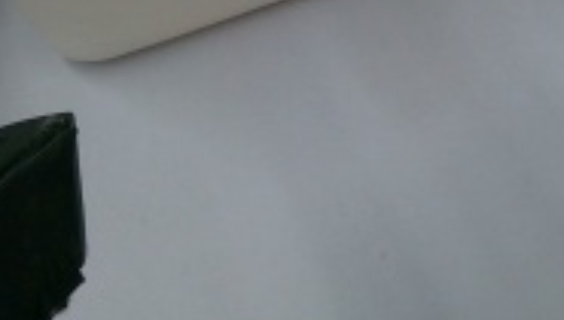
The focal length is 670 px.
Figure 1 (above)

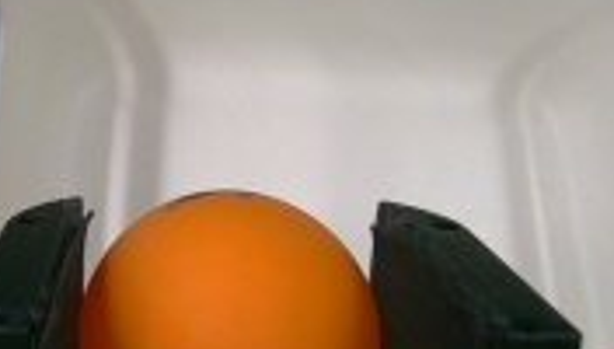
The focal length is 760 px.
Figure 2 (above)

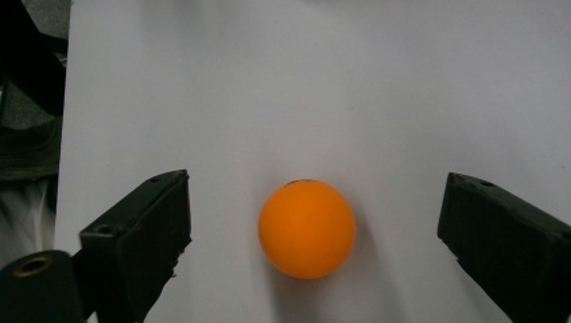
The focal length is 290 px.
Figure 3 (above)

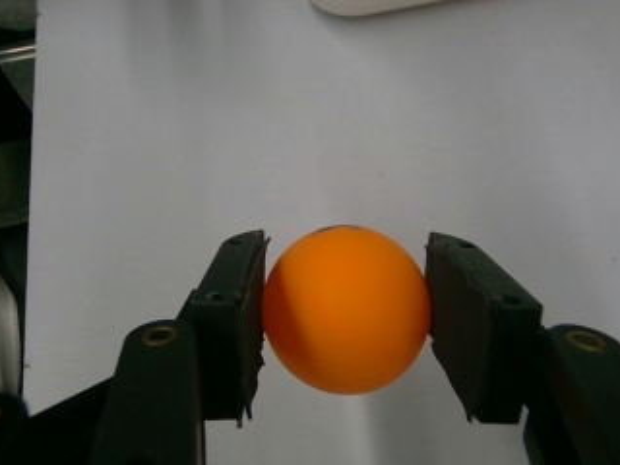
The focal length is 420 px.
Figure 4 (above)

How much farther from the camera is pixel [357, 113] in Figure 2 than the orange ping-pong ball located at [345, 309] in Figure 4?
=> 289 millimeters.
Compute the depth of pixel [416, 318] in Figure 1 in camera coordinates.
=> ~263 millimeters.
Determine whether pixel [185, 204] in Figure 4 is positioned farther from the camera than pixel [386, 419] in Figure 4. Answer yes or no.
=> Yes.
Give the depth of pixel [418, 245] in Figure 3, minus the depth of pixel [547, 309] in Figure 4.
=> -39 millimeters.
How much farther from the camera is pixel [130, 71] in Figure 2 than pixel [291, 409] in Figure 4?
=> 168 millimeters.
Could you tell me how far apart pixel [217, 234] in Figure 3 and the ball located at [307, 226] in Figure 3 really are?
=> ~57 millimeters.
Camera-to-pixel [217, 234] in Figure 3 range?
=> ~146 millimeters.
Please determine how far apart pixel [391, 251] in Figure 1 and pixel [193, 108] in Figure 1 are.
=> ~118 millimeters.
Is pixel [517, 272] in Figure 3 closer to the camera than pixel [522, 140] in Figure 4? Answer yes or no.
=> Yes.
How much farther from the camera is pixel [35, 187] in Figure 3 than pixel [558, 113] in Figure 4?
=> 76 millimeters.
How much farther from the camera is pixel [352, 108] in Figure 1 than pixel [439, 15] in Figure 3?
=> 136 millimeters.
